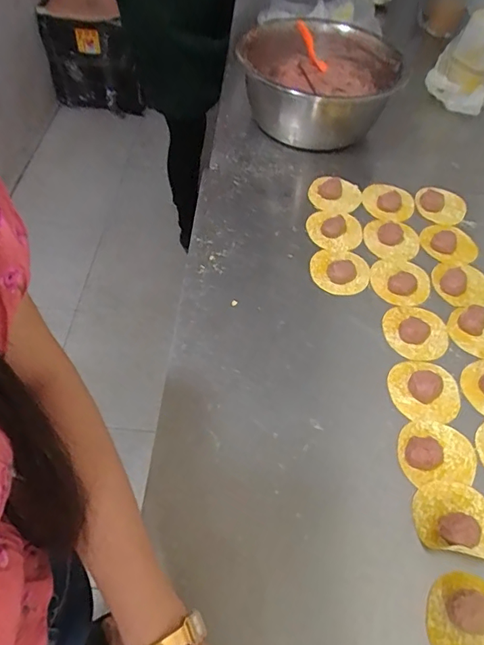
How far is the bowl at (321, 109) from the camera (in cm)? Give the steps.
Opposite edges: (244, 81), (405, 81)
Physical size ≈ 29.1 cm
Apparent size = 405 - 244 = 161 px
Focal length ≈ 490 px
Distance from the camera = focal length × physical size / apparent size = 490 × 29.1 / 161 = 88.6 cm
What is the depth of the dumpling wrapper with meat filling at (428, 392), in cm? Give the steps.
Opposite edges: (388, 392), (459, 392)
Physical size ≈ 8.3 cm
Apparent size = 459 - 388 = 71 px
Distance from the camera = focal length × physical size / apparent size = 490 × 8.3 / 71 = 57.3 cm
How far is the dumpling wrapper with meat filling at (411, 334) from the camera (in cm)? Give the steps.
Opposite edges: (383, 334), (448, 334)
Physical size ≈ 8.2 cm
Apparent size = 448 - 383 = 65 px
Distance from the camera = focal length × physical size / apparent size = 490 × 8.2 / 65 = 61.8 cm
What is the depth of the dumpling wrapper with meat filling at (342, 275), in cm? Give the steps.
Opposite edges: (309, 273), (369, 273)
Physical size ≈ 8.3 cm
Apparent size = 369 - 309 = 60 px
Distance from the camera = focal length × physical size / apparent size = 490 × 8.3 / 60 = 67.8 cm
